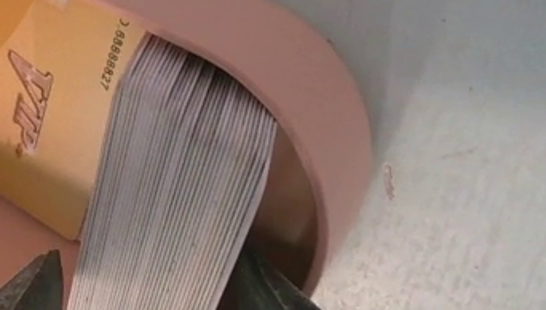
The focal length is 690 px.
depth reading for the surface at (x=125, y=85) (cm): 13.1
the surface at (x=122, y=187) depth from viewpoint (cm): 13.9
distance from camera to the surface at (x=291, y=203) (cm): 15.2
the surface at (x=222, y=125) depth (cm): 12.7
